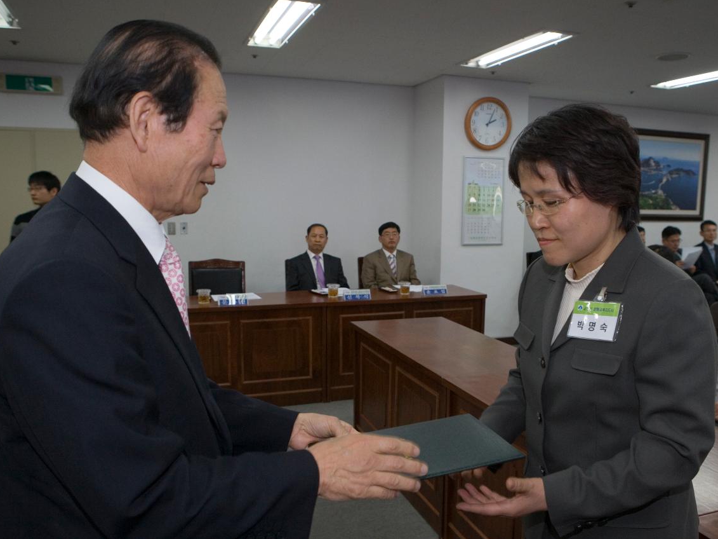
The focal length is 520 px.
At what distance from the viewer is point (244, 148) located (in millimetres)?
6013

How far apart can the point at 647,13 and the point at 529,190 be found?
3740 mm

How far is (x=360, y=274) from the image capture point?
19.0 ft

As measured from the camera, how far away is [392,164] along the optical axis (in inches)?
262

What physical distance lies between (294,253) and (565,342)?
17.5ft

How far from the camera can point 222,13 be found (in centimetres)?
399

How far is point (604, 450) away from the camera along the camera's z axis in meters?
1.13

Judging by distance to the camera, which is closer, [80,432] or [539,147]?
[80,432]

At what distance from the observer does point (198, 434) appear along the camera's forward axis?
88 cm

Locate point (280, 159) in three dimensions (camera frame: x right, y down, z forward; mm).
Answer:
(-931, -1293, 6177)

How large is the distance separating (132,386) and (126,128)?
16.1 inches

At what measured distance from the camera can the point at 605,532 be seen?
45.0 inches

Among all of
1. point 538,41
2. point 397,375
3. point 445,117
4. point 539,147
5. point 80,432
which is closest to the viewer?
point 80,432

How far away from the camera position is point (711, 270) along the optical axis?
23.6ft

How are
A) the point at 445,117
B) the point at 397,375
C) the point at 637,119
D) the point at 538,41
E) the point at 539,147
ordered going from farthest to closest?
the point at 637,119
the point at 445,117
the point at 538,41
the point at 397,375
the point at 539,147

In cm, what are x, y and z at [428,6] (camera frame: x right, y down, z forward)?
(51, -193, 386)

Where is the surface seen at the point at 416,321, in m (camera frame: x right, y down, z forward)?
(0.38, 0.35, 3.55)

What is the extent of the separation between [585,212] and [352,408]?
3.54m

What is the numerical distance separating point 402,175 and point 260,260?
2.11m

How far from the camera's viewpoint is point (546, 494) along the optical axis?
110cm

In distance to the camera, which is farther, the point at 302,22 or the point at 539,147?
the point at 302,22

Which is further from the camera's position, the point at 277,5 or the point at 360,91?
the point at 360,91

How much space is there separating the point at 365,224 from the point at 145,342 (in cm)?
587
